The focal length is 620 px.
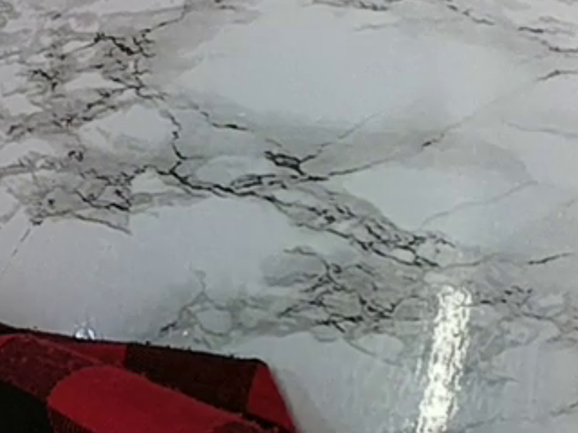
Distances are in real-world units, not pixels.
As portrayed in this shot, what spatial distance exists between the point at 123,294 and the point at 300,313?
0.211 ft

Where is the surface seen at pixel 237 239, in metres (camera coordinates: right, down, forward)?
(-0.017, 0.007, 0.208)

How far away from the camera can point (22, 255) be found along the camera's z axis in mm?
231

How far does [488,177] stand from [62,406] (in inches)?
5.62

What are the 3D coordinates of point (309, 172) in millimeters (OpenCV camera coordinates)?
(7, -15, 210)

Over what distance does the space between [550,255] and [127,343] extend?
13.4cm

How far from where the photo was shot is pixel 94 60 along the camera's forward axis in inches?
10.24

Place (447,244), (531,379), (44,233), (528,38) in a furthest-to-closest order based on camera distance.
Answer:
(44,233), (528,38), (447,244), (531,379)

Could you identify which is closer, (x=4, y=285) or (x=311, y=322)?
(x=311, y=322)

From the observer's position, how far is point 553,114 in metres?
0.196

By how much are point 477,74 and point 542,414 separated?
11.7 centimetres

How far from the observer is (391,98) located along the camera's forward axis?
0.700 feet

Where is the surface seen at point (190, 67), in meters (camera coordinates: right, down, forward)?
(-0.039, -0.060, 0.243)

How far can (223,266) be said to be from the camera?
20.5cm

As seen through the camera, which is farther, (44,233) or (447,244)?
(44,233)

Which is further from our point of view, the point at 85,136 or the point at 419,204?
the point at 85,136

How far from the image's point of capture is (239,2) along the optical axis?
0.821 feet

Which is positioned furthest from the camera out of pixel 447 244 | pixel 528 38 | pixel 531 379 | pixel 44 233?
pixel 44 233

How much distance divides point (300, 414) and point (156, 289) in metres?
0.066

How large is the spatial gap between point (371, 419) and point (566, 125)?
4.54 inches

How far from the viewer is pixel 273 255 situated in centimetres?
20.2

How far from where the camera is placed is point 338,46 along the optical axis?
228 millimetres

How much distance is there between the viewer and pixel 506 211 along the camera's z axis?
0.615 ft
